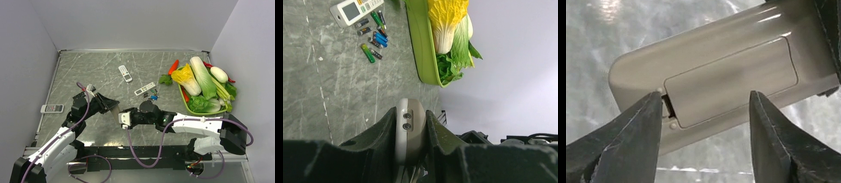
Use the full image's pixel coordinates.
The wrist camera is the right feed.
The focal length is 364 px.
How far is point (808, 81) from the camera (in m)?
0.160
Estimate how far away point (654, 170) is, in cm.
13.2
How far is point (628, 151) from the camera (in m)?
0.096
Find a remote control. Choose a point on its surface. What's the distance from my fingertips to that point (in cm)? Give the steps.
Where the fingertips would meet: at (703, 101), depth ≈ 14.9 cm
Remote control: at (728, 68), depth ≈ 15.0 cm
Ahead = object depth − fingertip depth = 15.0 − 14.9 = 0.1 cm
Right of the fingertips ≈ 1.0 cm
Down from the fingertips ≈ -1.3 cm
Straight-line distance = √(ahead² + right² + down²) = √(0.1² + 1.0² + (-1.3)²) = 1.6 cm
